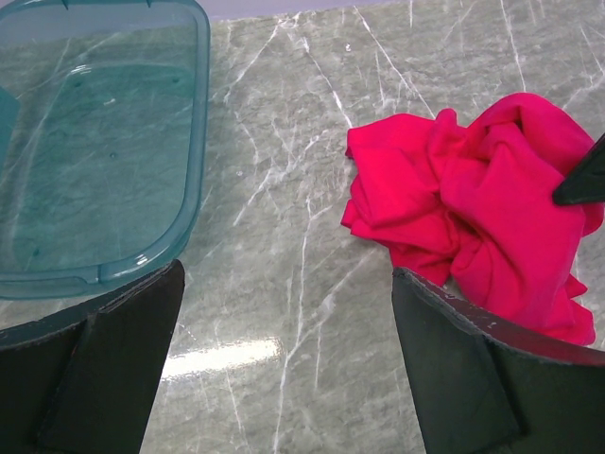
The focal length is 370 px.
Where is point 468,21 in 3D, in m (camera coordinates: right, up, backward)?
(0.253, 0.314, -0.553)

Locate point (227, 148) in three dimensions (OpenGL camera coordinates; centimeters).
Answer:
(-8.9, 9.6, -44.4)

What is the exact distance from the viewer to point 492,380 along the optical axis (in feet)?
0.234

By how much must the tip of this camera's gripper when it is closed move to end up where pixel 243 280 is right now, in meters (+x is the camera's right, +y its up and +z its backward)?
(-0.053, -0.034, -0.226)

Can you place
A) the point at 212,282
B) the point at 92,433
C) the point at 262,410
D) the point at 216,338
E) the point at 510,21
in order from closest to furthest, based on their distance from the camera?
1. the point at 92,433
2. the point at 262,410
3. the point at 216,338
4. the point at 212,282
5. the point at 510,21

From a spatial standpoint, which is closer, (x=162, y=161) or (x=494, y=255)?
(x=494, y=255)

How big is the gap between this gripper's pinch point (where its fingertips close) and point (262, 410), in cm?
22.8

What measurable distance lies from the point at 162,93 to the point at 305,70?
0.193 metres

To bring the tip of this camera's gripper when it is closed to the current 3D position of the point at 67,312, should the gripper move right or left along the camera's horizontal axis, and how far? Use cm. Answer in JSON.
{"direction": "left", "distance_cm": 5.3}

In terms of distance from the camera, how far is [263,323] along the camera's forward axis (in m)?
0.358

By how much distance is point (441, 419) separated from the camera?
3.81 inches

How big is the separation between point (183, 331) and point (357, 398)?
173 millimetres

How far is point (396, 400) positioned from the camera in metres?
0.331

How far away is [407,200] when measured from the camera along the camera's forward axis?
359 mm

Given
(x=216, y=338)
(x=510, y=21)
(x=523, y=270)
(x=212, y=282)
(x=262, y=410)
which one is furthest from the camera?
(x=510, y=21)

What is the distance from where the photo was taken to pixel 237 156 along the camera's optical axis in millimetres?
440

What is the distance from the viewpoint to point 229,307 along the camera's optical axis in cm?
36.4

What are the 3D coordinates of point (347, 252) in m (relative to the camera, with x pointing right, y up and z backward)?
(0.049, -0.024, -0.391)

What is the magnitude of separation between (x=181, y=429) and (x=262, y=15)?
545 millimetres

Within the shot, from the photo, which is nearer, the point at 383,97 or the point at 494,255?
the point at 494,255

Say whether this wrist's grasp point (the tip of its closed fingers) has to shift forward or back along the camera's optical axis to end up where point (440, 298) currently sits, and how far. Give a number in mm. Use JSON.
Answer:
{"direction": "back", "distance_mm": 42}

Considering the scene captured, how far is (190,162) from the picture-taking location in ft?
1.101

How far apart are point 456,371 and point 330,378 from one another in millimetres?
270

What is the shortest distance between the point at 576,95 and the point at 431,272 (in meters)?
0.360

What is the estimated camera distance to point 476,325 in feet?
0.285

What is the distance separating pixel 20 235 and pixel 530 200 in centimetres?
50.1

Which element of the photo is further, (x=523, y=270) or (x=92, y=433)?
(x=523, y=270)
